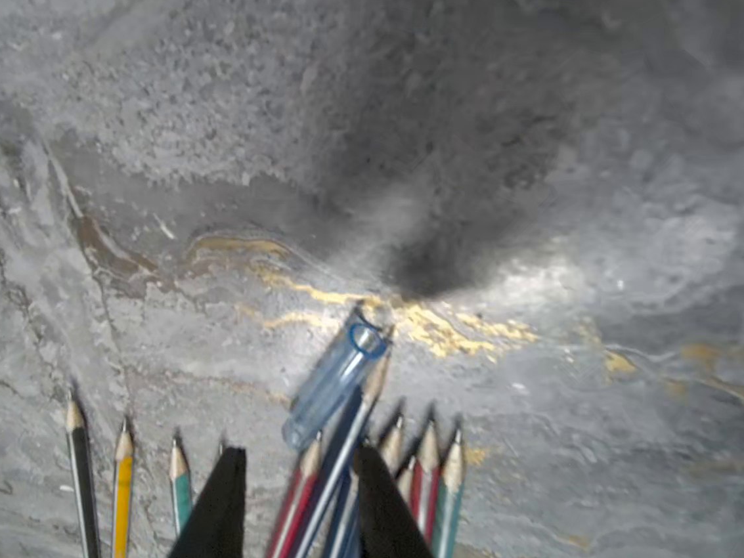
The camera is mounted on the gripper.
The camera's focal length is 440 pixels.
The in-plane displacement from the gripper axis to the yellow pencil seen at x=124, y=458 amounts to 3.0 inches to the left and 2.9 inches down.
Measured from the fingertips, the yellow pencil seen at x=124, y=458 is 4.7 inches away.
